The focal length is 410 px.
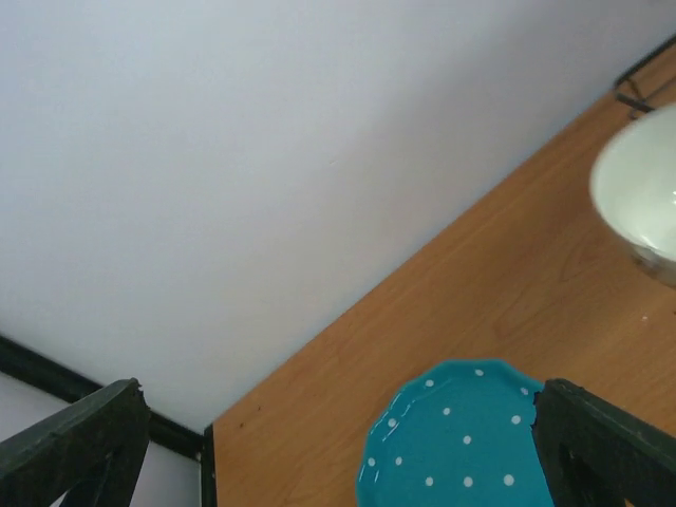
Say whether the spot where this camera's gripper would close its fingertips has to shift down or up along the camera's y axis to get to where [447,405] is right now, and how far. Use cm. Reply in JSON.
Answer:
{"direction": "down", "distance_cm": 10.3}

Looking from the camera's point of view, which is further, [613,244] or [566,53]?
[566,53]

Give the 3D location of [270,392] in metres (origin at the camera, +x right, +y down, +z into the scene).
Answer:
(-0.096, 0.207, 0.620)

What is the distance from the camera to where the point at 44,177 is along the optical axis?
0.45m

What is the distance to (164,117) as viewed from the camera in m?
0.45

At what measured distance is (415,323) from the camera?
535mm

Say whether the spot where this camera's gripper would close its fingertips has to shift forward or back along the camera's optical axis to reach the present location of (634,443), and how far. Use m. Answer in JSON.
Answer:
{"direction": "back", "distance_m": 0.032}

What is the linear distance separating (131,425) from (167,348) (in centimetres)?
55.1

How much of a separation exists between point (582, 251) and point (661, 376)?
0.16m

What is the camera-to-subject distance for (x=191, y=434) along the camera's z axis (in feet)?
2.21

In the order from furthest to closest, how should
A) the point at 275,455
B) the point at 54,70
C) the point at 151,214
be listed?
the point at 275,455
the point at 151,214
the point at 54,70

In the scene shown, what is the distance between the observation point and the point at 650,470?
6.0 cm

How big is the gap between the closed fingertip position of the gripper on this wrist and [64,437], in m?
0.05

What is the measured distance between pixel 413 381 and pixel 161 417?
1.459 feet

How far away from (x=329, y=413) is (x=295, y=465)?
0.07m

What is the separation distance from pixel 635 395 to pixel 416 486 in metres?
0.20

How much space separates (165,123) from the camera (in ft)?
1.49

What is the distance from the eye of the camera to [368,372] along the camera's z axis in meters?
0.53

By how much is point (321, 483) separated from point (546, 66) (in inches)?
23.87

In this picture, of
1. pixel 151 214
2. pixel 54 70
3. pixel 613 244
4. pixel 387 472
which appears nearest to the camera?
pixel 387 472

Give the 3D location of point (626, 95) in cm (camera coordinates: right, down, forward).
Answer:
(40.2, -21.9, 56.2)

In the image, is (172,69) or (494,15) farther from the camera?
(494,15)

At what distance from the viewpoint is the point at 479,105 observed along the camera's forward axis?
21.82 inches

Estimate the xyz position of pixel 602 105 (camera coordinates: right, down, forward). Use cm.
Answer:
(38.0, -21.2, 57.9)

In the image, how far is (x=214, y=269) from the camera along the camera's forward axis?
55.7 centimetres

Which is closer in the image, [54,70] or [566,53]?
[54,70]

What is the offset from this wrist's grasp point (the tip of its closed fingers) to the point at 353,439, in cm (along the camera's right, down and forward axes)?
(2.0, 18.1, 38.4)
